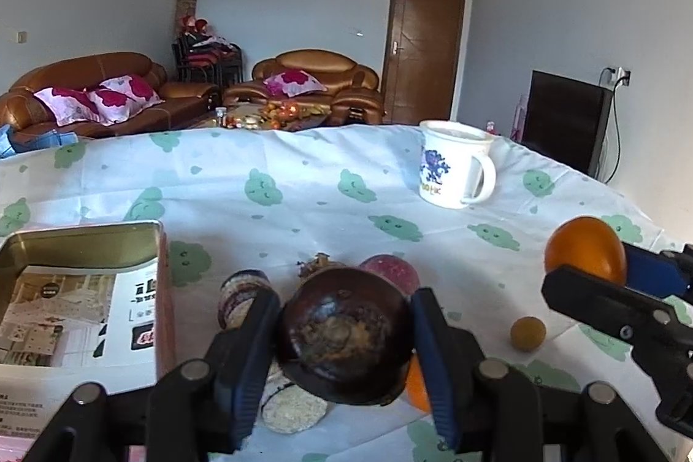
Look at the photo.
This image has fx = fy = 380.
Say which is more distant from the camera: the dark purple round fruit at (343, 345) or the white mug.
the white mug
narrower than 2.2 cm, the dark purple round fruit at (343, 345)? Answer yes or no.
no
